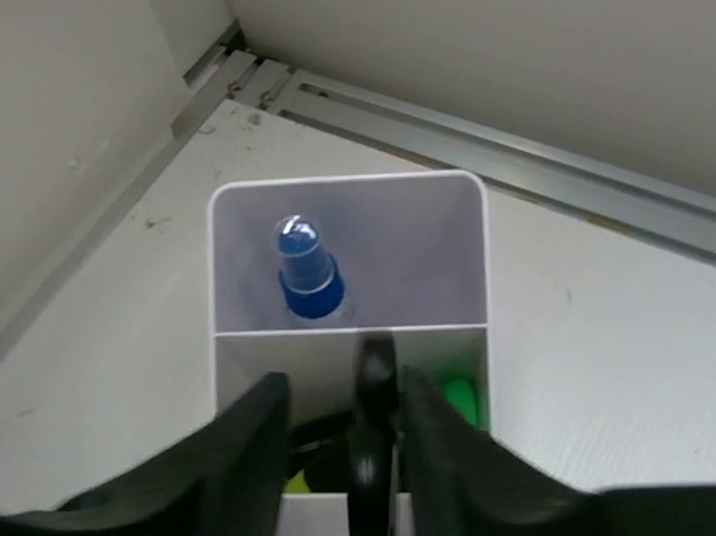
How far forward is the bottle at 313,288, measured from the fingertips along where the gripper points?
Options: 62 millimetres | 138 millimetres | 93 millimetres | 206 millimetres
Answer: 62 millimetres
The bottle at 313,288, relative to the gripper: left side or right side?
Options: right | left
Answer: left
